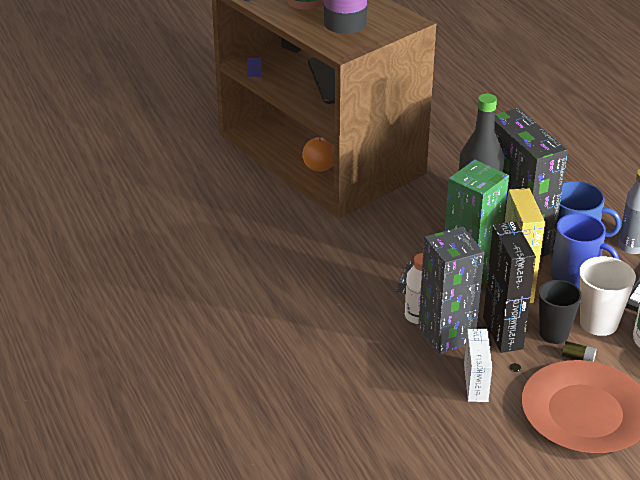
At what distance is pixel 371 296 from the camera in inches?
86.35

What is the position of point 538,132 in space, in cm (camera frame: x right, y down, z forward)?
(37.3, -18.3, 218.9)

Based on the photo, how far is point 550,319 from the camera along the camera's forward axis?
6.775 ft

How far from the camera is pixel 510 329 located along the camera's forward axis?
2.054 meters

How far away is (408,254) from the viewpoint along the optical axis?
7.491 ft

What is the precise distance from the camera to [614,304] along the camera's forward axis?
2.063m

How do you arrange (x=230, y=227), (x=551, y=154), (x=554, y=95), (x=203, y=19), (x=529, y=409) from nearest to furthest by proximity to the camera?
(x=529, y=409), (x=551, y=154), (x=230, y=227), (x=554, y=95), (x=203, y=19)

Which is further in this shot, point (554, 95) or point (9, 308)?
point (554, 95)

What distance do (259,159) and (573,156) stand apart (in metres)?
0.617

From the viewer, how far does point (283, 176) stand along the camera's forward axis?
2.456 metres

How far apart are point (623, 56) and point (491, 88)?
1.095 ft

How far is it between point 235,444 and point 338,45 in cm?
72.3

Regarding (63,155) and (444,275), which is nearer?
(444,275)

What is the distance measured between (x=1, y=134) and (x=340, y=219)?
2.411ft

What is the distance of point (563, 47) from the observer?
2862mm

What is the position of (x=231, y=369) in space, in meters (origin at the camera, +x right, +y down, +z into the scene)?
(-0.142, 0.207, 2.053)

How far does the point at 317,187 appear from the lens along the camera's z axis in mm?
2418
